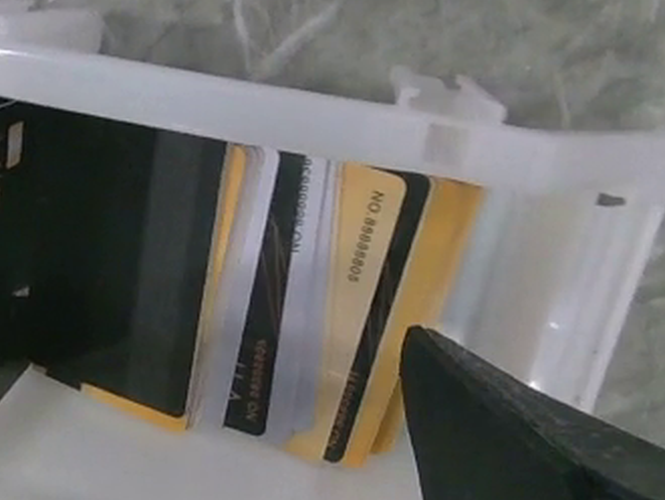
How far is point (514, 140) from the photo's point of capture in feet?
0.444

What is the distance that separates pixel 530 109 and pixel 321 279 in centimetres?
6.9

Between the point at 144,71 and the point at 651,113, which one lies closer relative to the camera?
the point at 144,71

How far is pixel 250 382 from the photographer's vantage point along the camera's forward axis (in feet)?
0.718

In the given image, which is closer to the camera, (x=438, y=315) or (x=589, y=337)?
(x=589, y=337)

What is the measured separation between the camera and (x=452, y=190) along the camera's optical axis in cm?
20.2

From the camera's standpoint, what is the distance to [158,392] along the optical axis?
0.219m

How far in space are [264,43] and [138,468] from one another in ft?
0.382

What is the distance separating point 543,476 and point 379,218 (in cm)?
12.0

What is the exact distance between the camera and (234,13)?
0.206 meters

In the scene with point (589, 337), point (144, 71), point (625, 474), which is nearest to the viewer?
point (625, 474)

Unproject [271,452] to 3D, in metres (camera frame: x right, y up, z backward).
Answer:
(-0.018, -0.057, -0.224)

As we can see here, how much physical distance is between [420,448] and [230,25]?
12.6cm

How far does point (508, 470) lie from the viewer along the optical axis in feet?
0.307

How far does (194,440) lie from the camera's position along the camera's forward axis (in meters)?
0.219

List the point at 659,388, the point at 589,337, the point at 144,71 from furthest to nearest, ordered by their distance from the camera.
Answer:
the point at 659,388
the point at 589,337
the point at 144,71

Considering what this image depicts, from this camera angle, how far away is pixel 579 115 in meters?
0.211

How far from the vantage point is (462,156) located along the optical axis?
136 mm

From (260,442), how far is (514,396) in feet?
0.415

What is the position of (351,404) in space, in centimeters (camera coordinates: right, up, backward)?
(0.5, -4.2, -22.0)

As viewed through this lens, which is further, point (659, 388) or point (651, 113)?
point (659, 388)

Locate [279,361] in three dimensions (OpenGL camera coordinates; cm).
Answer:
(-1.5, -3.1, -21.7)

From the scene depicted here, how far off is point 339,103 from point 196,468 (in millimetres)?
117
